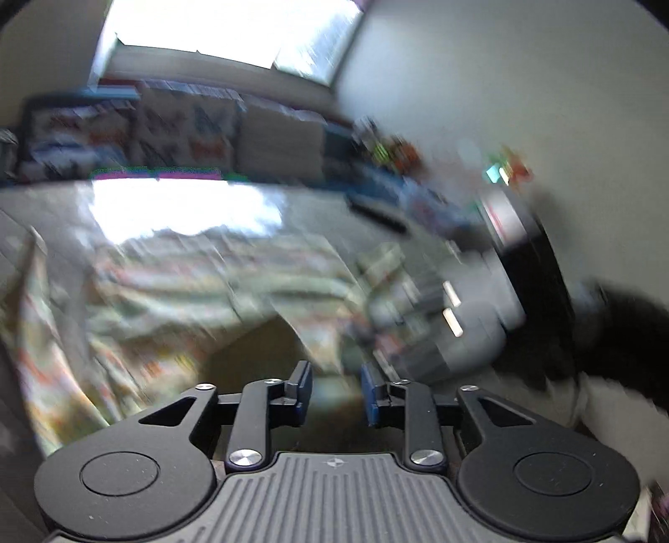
Q: which one is more distant the spot at (323, 313) or the spot at (204, 435)
A: The spot at (323, 313)
Q: Along the viewing direction, how far away is the spot at (435, 193)? [millimetres]
A: About 1813 millimetres
Q: Any idea how far the spot at (177, 127) is from the spot at (435, 193)? [millimetres]
A: About 1553 millimetres
Q: From the camera, how far is the spot at (123, 255)? [millimetres]
A: About 288 millimetres
Q: Tell me how far into the scene the spot at (342, 434) sits, measured from the camera. [millimetres]
A: About 220 millimetres
Q: Find the distance between the spot at (177, 127) and the camera. [millimetres]
A: About 1280 millimetres
